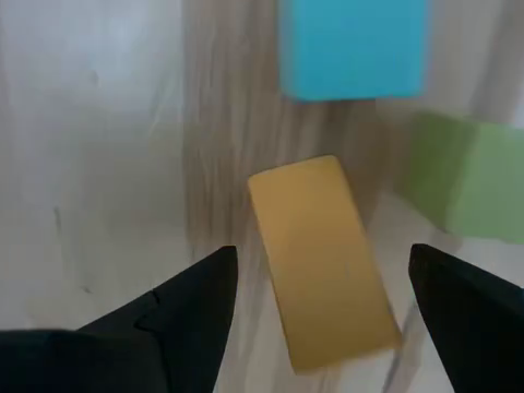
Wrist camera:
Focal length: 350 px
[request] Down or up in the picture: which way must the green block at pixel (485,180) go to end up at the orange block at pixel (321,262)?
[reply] Down
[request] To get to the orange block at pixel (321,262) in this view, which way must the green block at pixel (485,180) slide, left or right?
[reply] Left
